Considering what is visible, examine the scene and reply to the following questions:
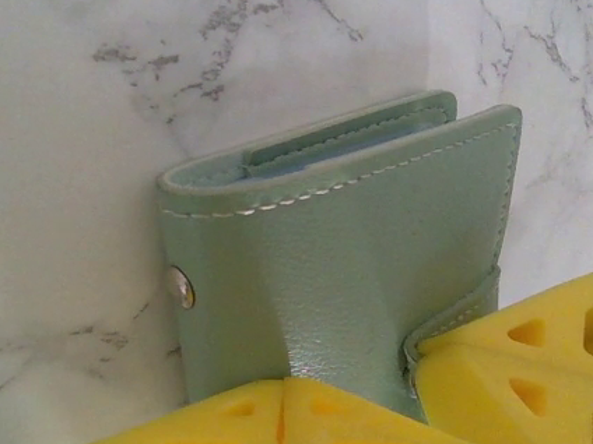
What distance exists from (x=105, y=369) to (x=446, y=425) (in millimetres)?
57

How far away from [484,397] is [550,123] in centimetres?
11.7

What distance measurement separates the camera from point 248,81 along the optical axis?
8.8 centimetres

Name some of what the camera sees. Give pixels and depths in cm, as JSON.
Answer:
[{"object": "card holder", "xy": [347, 253], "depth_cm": 8.8}]

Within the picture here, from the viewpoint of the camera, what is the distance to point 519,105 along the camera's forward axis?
15.7 cm

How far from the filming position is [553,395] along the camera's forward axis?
86mm

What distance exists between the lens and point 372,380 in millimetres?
102

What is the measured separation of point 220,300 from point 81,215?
0.074 feet

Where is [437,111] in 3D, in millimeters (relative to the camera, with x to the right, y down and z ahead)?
(30, -24, 120)

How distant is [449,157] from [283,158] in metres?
0.029

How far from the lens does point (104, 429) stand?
8.5 cm

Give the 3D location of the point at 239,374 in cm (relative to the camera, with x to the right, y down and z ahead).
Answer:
(-0.9, 2.4, 8.5)

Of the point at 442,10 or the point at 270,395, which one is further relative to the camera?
the point at 442,10

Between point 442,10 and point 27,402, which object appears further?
point 442,10

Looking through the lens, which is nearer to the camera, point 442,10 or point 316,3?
point 316,3

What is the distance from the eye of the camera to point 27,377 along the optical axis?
0.241 feet

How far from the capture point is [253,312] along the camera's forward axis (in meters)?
0.081

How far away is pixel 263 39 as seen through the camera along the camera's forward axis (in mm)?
88
